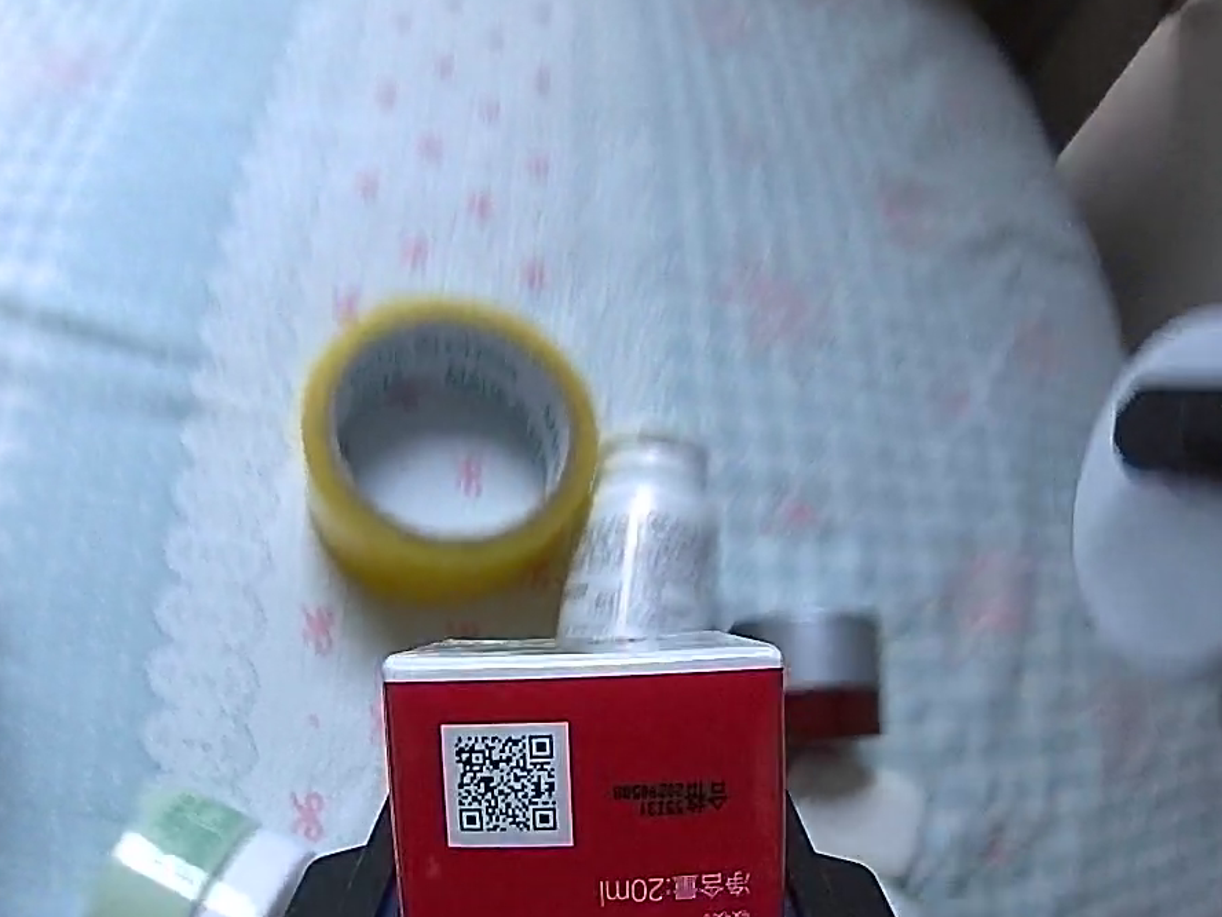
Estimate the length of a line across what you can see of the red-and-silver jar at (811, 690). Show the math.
True size ≈ 4.3 cm
Edge pixels: (799, 613), (821, 744)
Size in the image = √((821 - 799)² + (744 - 613)²) = 133 px
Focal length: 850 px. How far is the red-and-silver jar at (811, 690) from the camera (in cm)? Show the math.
Distance from the camera = focal length · true size / size in the image = 850 · 4.3 / 133 = 27.5 cm
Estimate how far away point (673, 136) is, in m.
0.367
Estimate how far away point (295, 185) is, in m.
0.303
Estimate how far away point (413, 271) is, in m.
0.306
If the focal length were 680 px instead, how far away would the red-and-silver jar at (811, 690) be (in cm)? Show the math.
Distance from the camera = focal length · true size / size in the image = 680 · 4.3 / 133 = 22.0 cm
